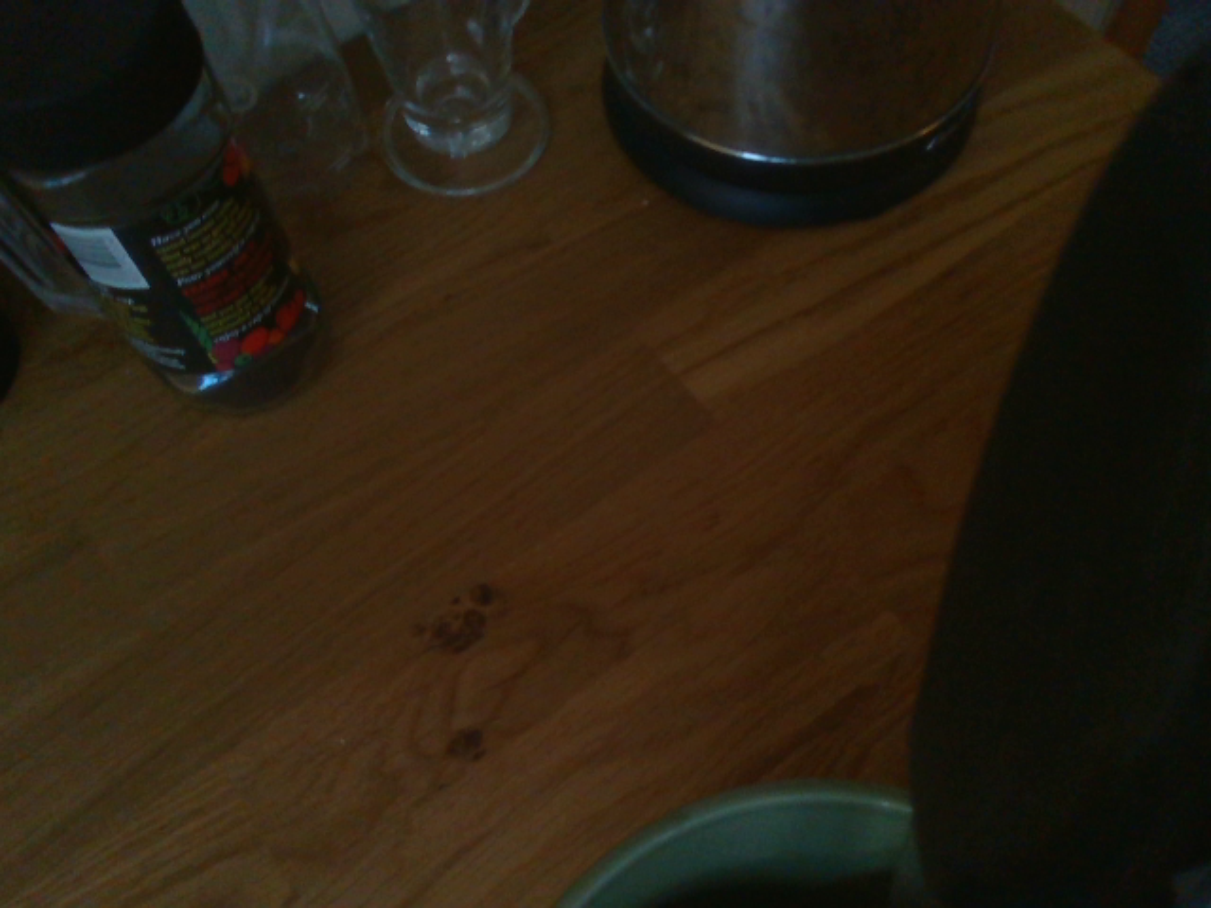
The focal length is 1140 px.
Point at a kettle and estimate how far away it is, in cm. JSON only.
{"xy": [793, 95], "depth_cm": 43.6}
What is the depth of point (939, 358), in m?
0.436
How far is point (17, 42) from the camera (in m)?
0.287
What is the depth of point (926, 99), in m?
0.446
